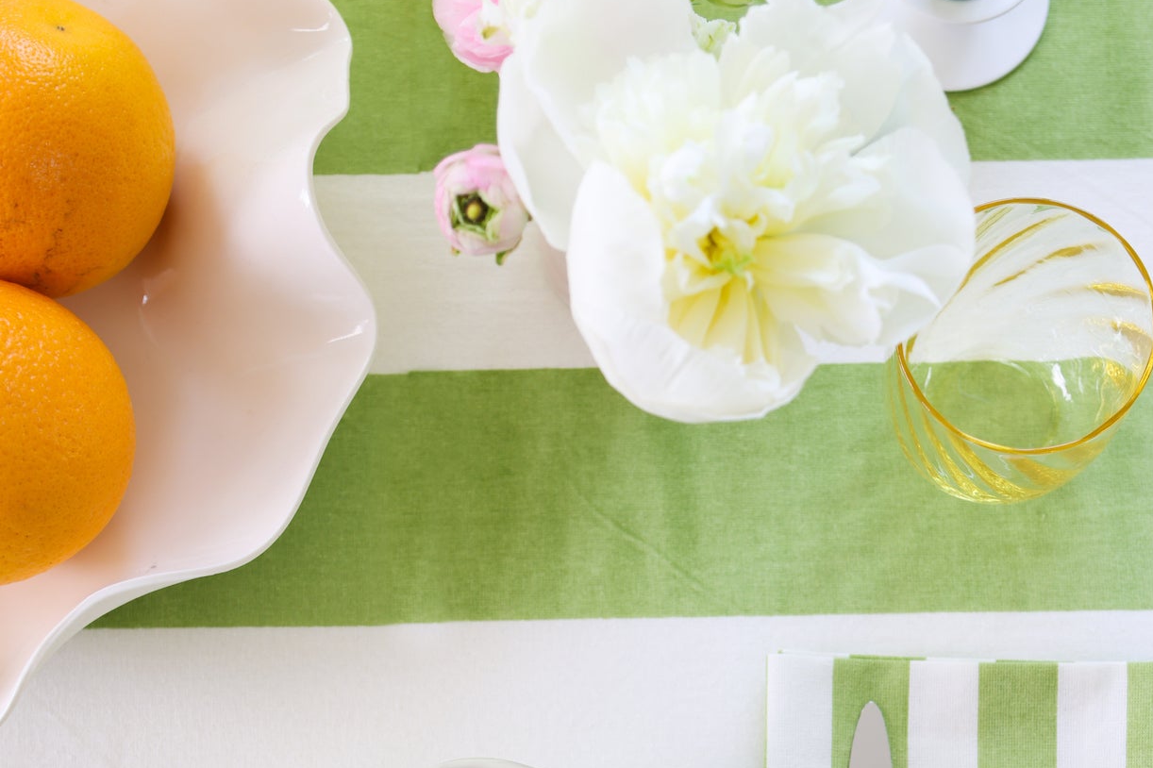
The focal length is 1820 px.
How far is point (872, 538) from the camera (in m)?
0.557
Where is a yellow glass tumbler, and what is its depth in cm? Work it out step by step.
Location: (1027, 355)
Endpoints: (948, 491), (1103, 223)
Size in the image = √((1103 − 948)² + (491 − 223)²) = 310 px
Physical size ≈ 9.0 cm
Distance from the camera = focal length × physical size / size in the image = 1820 × 9.0 / 310 = 52.8 cm
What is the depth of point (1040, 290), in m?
0.531
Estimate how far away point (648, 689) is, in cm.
55.6
